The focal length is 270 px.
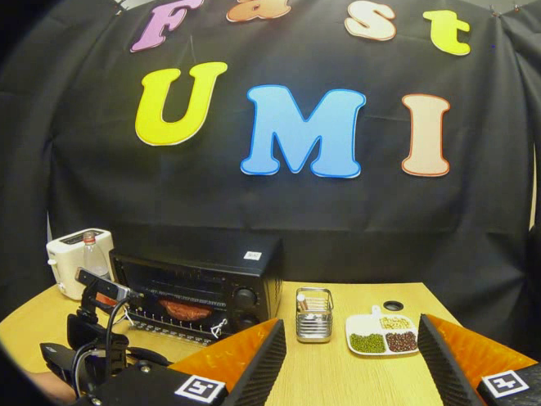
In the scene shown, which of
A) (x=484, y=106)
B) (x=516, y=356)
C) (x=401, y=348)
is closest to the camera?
(x=516, y=356)

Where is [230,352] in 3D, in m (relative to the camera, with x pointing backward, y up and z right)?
(-0.108, -0.079, -0.025)

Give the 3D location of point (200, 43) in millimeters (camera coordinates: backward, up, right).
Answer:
(-742, 613, -294)

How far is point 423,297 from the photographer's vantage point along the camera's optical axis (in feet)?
1.87

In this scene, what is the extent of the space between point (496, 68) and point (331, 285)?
1.04m

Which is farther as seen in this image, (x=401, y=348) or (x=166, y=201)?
(x=166, y=201)

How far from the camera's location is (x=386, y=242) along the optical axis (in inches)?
27.06

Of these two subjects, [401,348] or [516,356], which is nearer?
[516,356]

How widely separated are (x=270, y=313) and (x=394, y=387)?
10.39 inches

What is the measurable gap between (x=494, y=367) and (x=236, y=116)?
0.79 m

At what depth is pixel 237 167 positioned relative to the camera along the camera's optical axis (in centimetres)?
74.4

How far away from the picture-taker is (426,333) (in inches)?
4.11

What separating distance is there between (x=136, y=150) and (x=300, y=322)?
0.77m

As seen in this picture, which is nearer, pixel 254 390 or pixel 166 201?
pixel 254 390

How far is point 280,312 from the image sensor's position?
22.39 inches

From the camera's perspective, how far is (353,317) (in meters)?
0.49

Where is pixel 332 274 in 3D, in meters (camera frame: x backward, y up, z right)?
(-0.720, -0.237, 0.173)

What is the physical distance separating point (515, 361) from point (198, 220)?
2.586 feet

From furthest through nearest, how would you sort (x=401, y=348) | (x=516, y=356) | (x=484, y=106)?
(x=484, y=106), (x=401, y=348), (x=516, y=356)

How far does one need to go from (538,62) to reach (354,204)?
3.057 ft

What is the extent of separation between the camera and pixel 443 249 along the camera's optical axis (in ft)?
2.17

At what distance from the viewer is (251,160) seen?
735 mm

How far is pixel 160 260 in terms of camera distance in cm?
43.1
